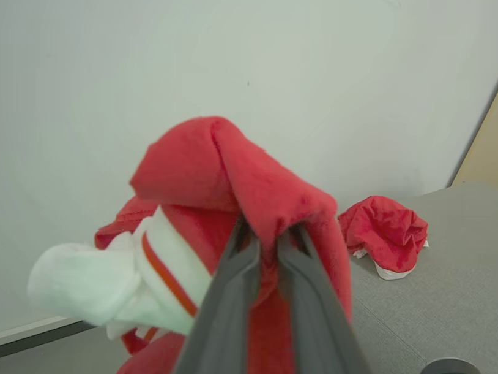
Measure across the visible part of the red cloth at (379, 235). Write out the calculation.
Physical size ≈ 11.2 cm
Edge pixels: (370, 255), (395, 201)
Size in pixels = √((395 - 370)² + (255 - 201)²) = 60 px
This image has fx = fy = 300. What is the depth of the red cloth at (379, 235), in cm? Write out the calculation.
Distance from the camera = focal length × physical size / size in pixels = 300 × 11.2 / 60 = 56.0 cm
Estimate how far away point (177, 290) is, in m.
0.106
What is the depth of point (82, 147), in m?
0.519
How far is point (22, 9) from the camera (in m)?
0.393
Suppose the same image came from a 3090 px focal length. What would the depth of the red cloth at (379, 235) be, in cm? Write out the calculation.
Distance from the camera = focal length × physical size / size in pixels = 3090 × 11.2 / 60 = 576.8 cm
